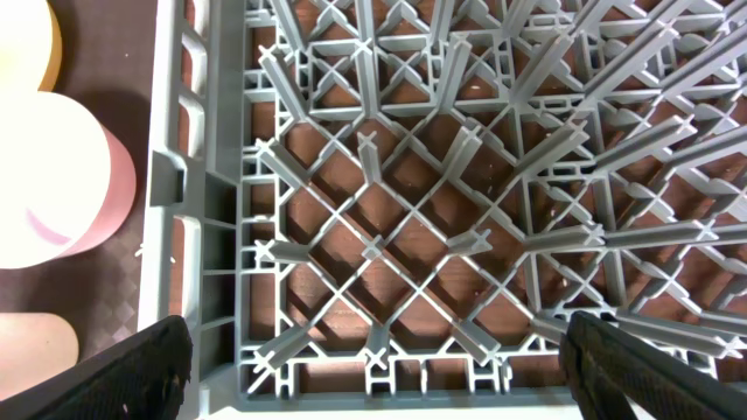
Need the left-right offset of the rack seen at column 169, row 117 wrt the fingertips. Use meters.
0.105 m to the left, roughly.

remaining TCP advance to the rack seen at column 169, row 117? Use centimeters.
12.6 cm in the pointing direction.

